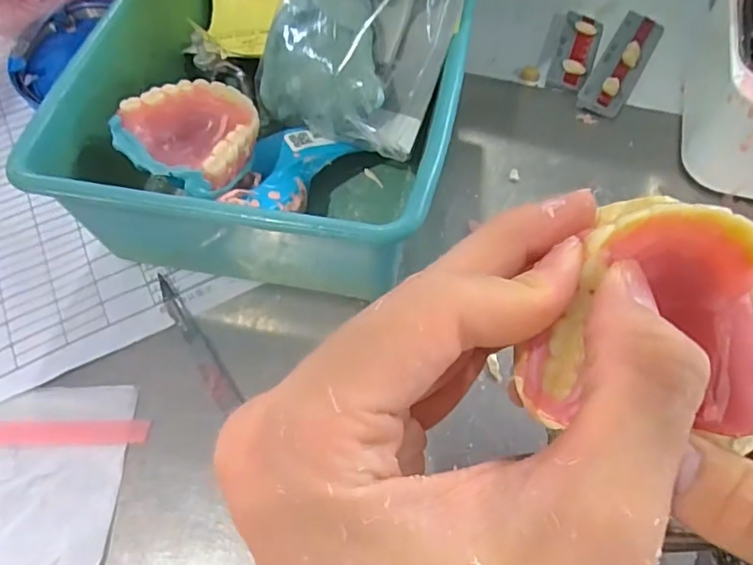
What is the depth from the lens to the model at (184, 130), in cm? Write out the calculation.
Opposite edges: (109, 126), (259, 126)
Actual size across the line of sight ≈ 6.4 cm
Apparent size = 259 - 109 = 150 px
Focal length ≈ 580 px
Distance from the camera = focal length · actual size / apparent size = 580 · 6.4 / 150 = 24.7 cm
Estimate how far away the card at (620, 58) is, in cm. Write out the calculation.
Opposite edges: (651, 18), (592, 113)
Actual size across the line of sight ≈ 6.2 cm
Apparent size = √((651 - 592)² + (113 - 18)²) = 112 px
Distance from the camera = focal length · actual size / apparent size = 580 · 6.2 / 112 = 32.1 cm
